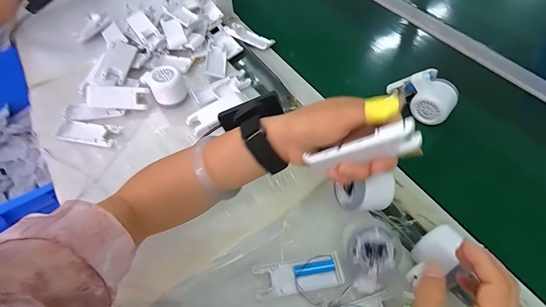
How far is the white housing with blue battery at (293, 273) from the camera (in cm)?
41.1
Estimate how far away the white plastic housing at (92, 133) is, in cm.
57.1
